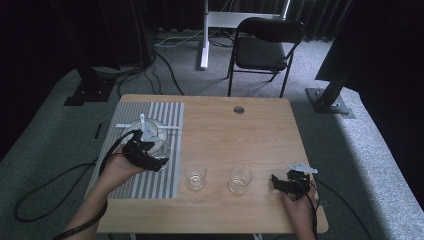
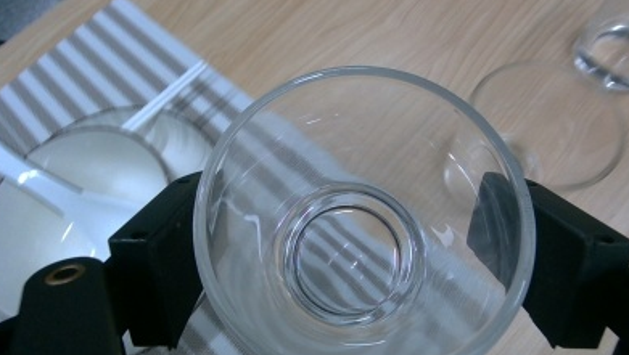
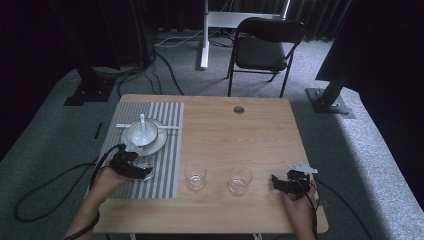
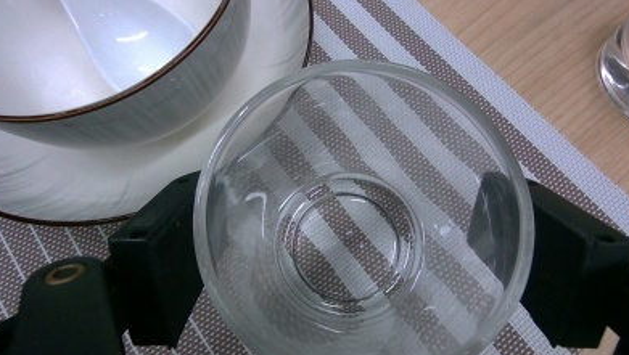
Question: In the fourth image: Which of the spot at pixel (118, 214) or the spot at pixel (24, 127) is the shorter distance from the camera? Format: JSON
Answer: {"estimate": "spot at pixel (24, 127)"}

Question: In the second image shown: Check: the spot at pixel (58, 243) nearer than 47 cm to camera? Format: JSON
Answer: {"estimate": true}

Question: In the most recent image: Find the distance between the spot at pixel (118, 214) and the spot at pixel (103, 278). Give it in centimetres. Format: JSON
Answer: {"estimate_cm": 8.6}

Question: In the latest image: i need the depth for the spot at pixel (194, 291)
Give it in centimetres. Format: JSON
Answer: {"estimate_cm": 8.3}

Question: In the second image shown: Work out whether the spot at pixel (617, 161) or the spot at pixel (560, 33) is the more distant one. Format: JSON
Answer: {"estimate": "spot at pixel (560, 33)"}

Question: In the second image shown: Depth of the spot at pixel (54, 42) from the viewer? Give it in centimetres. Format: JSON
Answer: {"estimate_cm": 35.4}

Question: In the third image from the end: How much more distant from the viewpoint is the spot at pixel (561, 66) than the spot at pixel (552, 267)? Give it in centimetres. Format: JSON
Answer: {"estimate_cm": 19.8}

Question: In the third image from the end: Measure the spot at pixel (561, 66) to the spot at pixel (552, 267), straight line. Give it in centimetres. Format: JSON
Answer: {"estimate_cm": 26.7}

